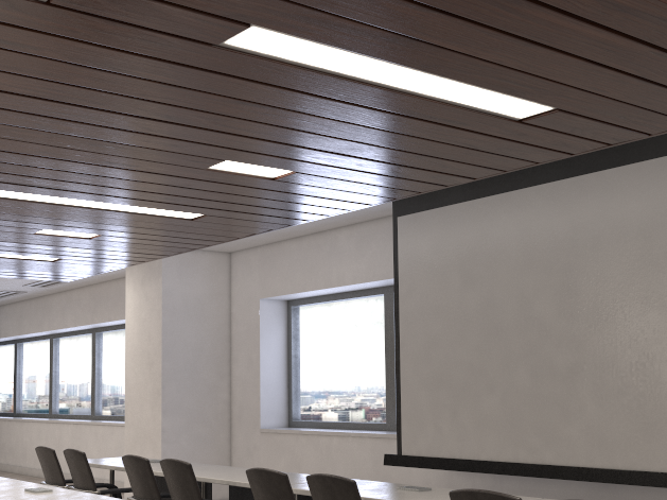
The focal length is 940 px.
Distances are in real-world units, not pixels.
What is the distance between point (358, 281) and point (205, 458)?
9.69 ft

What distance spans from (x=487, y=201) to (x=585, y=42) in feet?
12.5

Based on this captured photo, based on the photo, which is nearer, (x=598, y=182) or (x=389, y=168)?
(x=389, y=168)

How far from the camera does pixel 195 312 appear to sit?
10.6 m

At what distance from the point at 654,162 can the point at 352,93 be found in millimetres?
2881

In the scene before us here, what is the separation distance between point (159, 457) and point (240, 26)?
7.88 metres

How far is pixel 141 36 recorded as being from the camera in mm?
3072

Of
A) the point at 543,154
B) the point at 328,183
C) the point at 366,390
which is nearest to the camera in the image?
the point at 543,154

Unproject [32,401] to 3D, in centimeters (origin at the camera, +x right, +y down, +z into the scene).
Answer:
(-536, 270, 1677)

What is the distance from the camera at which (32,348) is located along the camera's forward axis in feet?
55.6

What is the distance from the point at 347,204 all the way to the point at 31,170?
6.16ft

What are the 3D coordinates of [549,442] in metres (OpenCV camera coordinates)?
(1.46, 1.30, 6.26)

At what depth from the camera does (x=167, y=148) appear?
444 centimetres

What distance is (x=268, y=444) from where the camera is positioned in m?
10.0

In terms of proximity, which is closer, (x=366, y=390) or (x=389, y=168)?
(x=389, y=168)

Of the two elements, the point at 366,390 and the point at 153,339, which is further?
the point at 153,339

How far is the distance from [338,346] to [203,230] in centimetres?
352

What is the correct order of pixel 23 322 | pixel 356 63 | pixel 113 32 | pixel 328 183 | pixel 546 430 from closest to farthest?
pixel 113 32 → pixel 356 63 → pixel 328 183 → pixel 546 430 → pixel 23 322

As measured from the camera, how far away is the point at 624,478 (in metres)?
5.76

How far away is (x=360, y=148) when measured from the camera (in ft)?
14.7

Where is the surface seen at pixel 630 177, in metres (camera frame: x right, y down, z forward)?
(1.88, -0.46, 5.95)

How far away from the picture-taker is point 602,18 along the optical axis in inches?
116

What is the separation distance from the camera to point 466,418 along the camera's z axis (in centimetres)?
690
